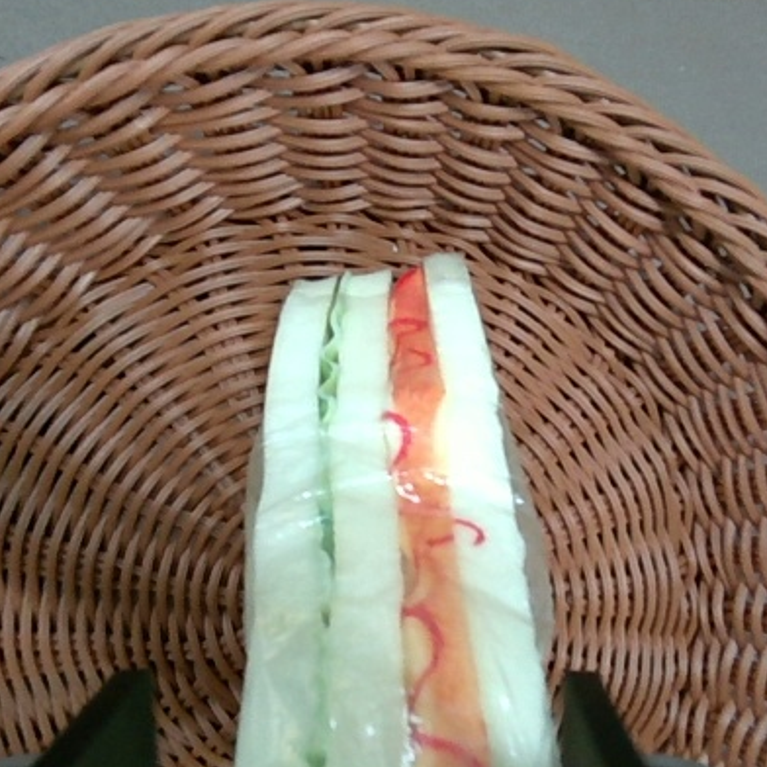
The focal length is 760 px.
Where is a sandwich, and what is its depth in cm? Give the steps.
Location: (384, 599)
Edges: (247, 582), (546, 582)
Apparent span = 546 − 247 = 299 px
Physical span ≈ 5.4 cm
Depth = focal length × physical span / apparent span = 760 × 5.4 / 299 = 13.7 cm
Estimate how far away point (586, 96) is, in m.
0.177
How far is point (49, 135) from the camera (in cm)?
16.8
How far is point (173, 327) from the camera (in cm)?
20.7
